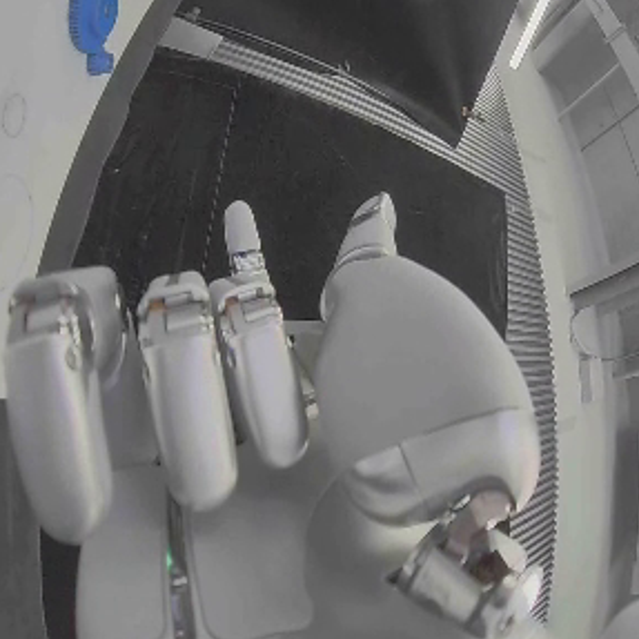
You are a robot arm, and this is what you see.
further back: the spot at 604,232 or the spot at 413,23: spot at 604,232
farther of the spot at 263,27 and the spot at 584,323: spot at 584,323
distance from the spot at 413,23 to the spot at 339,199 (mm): 633
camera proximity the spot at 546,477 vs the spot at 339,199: spot at 339,199
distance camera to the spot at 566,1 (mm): 1624
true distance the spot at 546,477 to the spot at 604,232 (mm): 1791
